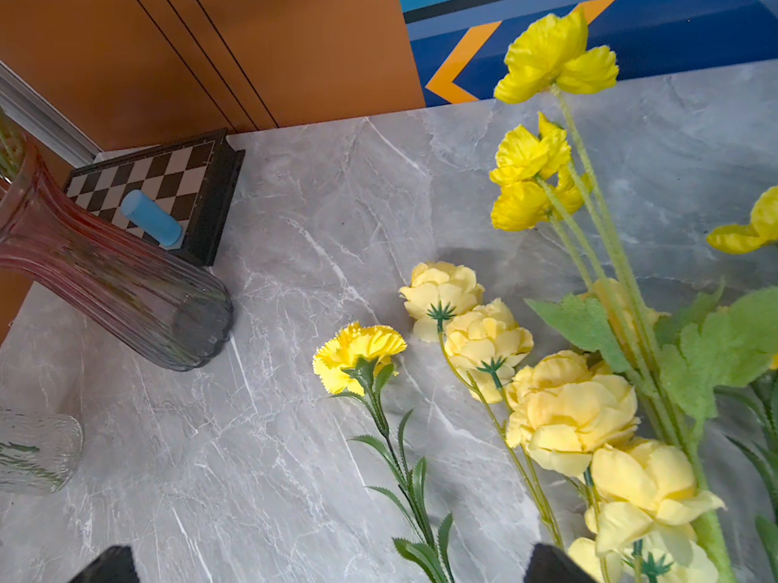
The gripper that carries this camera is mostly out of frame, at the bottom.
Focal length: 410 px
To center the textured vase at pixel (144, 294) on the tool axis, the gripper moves 0.159 meters to the left and 0.034 meters down.
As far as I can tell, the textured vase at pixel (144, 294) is 0.341 meters from the camera.
